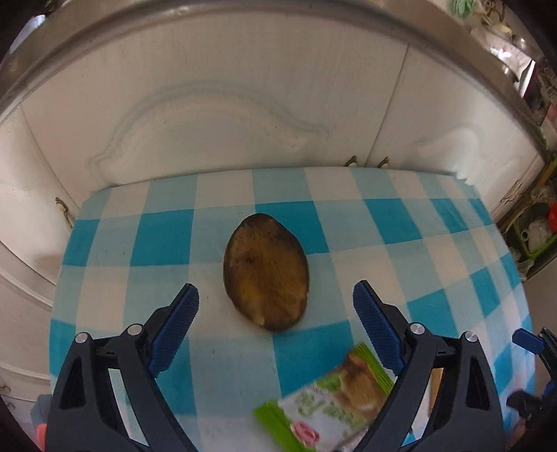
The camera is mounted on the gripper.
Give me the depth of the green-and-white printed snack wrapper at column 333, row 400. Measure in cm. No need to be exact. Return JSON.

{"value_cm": 9}

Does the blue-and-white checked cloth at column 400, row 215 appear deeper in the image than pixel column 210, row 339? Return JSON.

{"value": true}

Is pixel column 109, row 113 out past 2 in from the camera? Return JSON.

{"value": true}

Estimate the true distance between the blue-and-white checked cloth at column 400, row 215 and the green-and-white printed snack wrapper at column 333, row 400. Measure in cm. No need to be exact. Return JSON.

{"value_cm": 19}

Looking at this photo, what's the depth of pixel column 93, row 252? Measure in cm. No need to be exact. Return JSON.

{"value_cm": 15}

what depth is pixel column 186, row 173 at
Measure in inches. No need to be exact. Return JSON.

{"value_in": 8}

